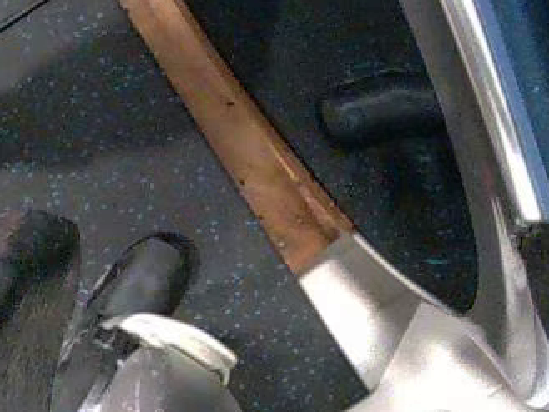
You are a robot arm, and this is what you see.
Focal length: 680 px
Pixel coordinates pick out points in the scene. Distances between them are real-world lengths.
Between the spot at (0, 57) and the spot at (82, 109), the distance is 9 centimetres.
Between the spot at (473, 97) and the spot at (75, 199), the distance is 52 centimetres.
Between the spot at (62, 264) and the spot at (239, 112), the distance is 58 centimetres.
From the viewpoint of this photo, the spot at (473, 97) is 14 centimetres away.
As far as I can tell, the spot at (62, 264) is 9 centimetres from the camera.
